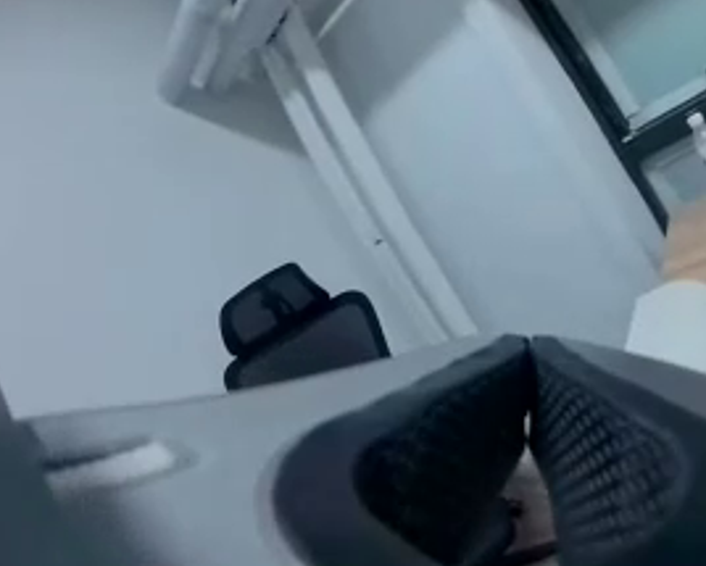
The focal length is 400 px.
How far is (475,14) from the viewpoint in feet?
3.190

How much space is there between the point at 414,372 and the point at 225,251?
1598 mm

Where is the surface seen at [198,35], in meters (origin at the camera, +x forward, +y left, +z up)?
(1.266, 0.591, 0.778)

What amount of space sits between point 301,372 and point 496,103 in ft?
3.438

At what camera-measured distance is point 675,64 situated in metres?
0.848

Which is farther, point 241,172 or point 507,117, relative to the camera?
point 241,172

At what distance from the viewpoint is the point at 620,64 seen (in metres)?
0.988

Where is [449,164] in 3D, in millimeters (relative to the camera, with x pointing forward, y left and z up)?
(1363, -324, 411)

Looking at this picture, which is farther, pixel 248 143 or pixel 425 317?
pixel 248 143

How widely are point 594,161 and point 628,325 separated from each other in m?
0.604

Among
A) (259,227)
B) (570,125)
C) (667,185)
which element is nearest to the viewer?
(570,125)

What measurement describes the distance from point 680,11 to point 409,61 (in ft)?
3.193

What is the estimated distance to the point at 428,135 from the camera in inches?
53.85

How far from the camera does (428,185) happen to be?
4.882ft

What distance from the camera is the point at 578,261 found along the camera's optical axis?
118.7cm

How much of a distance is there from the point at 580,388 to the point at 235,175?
177.0 cm

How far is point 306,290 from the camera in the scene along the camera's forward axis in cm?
133.2

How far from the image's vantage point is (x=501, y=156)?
1189 mm

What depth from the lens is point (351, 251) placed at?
1.899 metres

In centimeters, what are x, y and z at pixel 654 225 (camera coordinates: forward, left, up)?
(109.3, -99.7, 13.7)

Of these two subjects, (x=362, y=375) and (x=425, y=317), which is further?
(x=425, y=317)

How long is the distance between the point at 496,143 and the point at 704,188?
77.9 centimetres

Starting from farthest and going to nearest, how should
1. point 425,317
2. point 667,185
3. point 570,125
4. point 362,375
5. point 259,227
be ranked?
point 259,227 → point 425,317 → point 667,185 → point 570,125 → point 362,375
